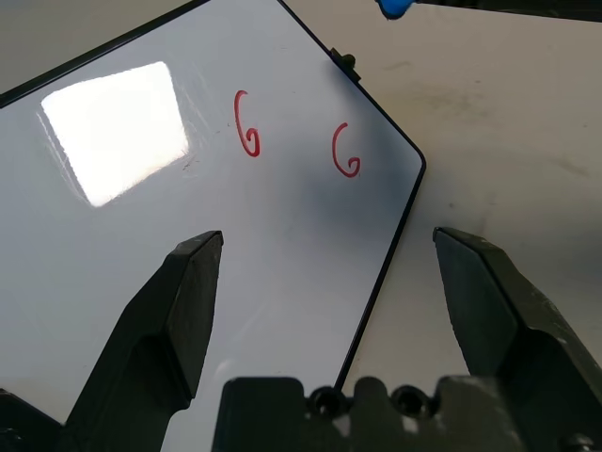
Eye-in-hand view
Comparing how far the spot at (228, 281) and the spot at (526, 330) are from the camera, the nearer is the spot at (526, 330).
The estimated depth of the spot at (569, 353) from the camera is 2.7 inches.
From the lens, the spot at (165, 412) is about 3.2 inches away.
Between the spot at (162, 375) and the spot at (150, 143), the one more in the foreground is the spot at (162, 375).
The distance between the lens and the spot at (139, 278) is 6.3 inches.
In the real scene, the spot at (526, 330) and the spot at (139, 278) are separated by 5.7 inches, point to point.
